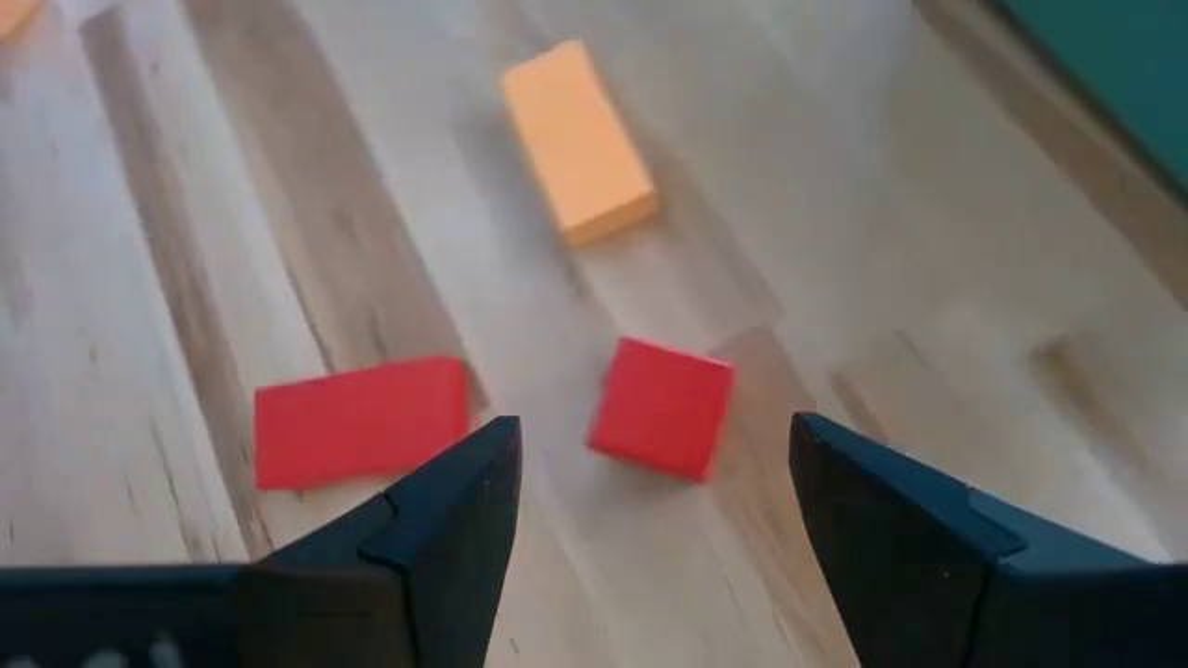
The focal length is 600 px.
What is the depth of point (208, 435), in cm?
19.6
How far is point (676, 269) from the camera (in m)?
0.188
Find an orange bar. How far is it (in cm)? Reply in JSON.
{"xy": [578, 140], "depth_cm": 18.4}
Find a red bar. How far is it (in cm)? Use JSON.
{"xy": [361, 422], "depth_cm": 17.2}
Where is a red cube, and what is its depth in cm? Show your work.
Position in the image: (663, 407)
Endpoints: (603, 393), (723, 427)
Size in the image = √((723 − 603)² + (427 − 393)²) = 125 px
True size ≈ 3.0 cm
Depth = focal length × true size / size in the image = 600 × 3.0 / 125 = 14.4 cm
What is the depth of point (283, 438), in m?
0.174
